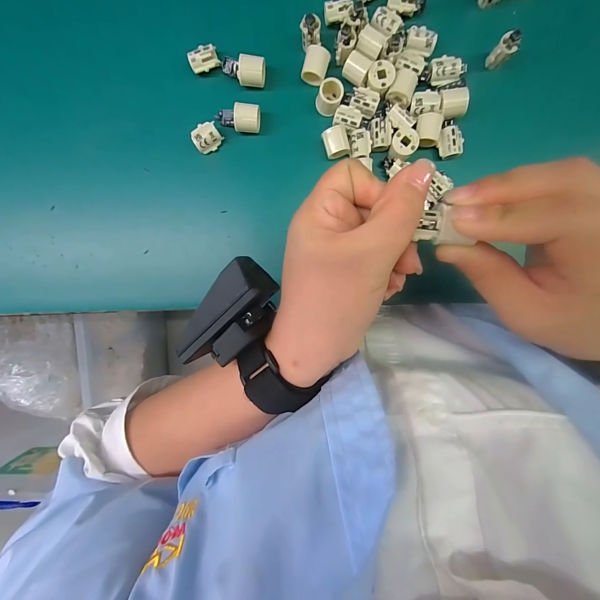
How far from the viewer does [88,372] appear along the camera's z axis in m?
0.636

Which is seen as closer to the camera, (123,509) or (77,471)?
(123,509)

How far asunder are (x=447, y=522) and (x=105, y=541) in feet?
0.554

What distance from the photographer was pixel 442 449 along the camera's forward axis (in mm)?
142

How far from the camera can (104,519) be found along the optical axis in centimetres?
16.3

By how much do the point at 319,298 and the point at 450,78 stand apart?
0.218m

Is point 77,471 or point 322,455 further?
point 77,471

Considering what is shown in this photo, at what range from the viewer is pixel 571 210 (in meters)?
0.114

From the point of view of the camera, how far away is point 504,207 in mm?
127

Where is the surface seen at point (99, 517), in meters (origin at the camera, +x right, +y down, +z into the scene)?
(-0.111, 0.120, 0.165)

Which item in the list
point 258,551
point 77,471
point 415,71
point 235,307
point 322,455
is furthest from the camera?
point 415,71

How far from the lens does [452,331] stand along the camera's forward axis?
0.270 metres

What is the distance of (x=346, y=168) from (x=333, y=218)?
0.093ft

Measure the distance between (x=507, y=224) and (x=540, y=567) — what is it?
0.136 metres

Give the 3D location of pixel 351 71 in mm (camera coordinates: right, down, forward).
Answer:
(40, -176, 229)

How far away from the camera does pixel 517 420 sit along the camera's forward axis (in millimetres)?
150

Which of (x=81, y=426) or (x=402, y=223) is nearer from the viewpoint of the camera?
(x=402, y=223)

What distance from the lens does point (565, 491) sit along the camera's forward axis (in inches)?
4.95

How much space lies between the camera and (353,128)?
9.36 inches

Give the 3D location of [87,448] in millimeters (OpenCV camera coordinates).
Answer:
(-153, 107, 215)

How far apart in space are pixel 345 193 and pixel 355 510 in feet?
0.480

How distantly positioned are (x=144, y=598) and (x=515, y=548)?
0.514ft

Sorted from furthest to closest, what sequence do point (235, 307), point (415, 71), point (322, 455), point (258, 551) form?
point (415, 71) > point (235, 307) > point (322, 455) > point (258, 551)
